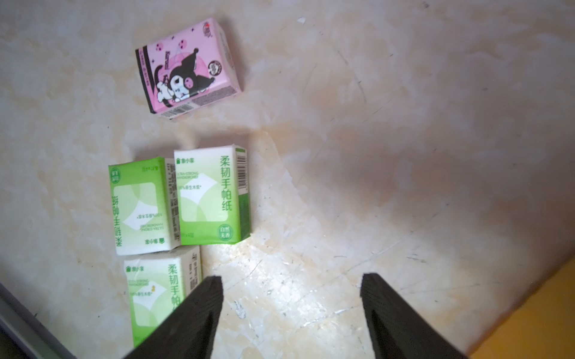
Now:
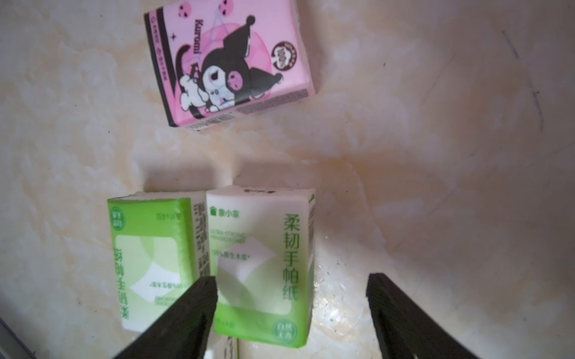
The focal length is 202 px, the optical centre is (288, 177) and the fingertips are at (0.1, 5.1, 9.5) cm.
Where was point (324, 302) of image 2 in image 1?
[258, 226]
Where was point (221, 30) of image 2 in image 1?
[180, 56]
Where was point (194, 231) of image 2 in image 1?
[167, 180]
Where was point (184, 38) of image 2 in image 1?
[159, 61]
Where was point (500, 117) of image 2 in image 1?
[344, 96]
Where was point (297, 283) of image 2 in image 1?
[230, 199]
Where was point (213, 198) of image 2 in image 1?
[177, 153]
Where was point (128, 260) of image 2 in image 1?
[122, 202]
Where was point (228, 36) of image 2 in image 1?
[184, 59]
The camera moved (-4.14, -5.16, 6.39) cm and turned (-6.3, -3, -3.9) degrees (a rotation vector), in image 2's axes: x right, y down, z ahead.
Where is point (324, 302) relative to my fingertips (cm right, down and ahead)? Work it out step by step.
Same point in image 1: (258, 226)
Lens distortion: small
Without the rotation = (258, 226) rotated by (6.3, 3, 3.9) degrees = (267, 201)
Disparity in y = 201 - 302 = -101 px
Pixels from centre = 201 - 177 = 24 px
Depth = (focal length × move down - pixels from centre × move ahead) / disparity = (202 × (-5.16) - 24 × 6.39) / (-101) = (-1042.32 - 153.36) / (-101) = -1195.68 / (-101) = 11.8 cm
Right of the camera ≈ 2.1 cm
Down from the camera ≈ 6.9 cm
Offset = (right, down, depth) - fingertips = (2.1, 6.9, 11.8) - (0.1, 5.1, 9.5) = (2.0, 1.8, 2.3) cm
Is that point where the fingertips would close? no
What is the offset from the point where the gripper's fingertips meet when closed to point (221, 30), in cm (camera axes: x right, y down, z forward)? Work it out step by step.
Same point in image 1: (180, 56)
Lens distortion: small
Without the rotation = (180, 56) rotated by (6.3, 3, 3.9) degrees = (195, 20)
Disparity in x = 195 - 221 = -26 px
Pixels from centre = 195 - 288 = -93 px
Depth = (focal length × move right - pixels from centre × move ahead) / disparity = (202 × (-4.14) - (-93) × 6.39) / (-26) = (-836.28 - (-594.27)) / (-26) = -242.01 / (-26) = 9.3 cm
Right of the camera ≈ -3.1 cm
Down from the camera ≈ -6.3 cm
Offset = (right, down, depth) - fingertips = (-3.1, -6.3, 9.3) - (0.1, 5.1, 9.5) = (-3.2, -11.4, -0.2) cm
Is that point where the fingertips would close? no
